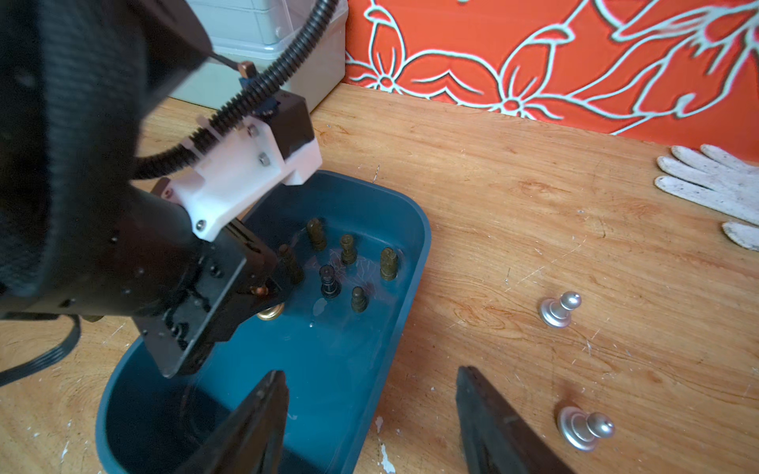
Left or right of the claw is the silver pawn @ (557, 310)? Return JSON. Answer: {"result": "right"}
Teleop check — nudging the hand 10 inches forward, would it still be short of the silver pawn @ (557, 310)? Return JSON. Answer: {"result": false}
